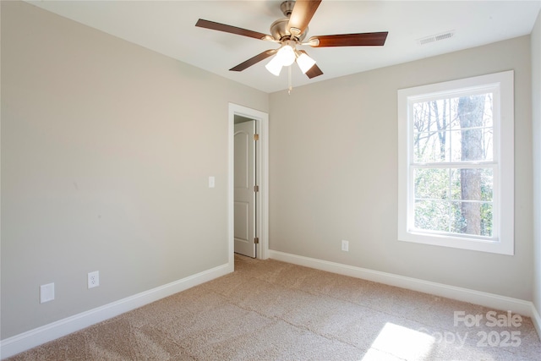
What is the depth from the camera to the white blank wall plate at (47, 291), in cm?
198.2
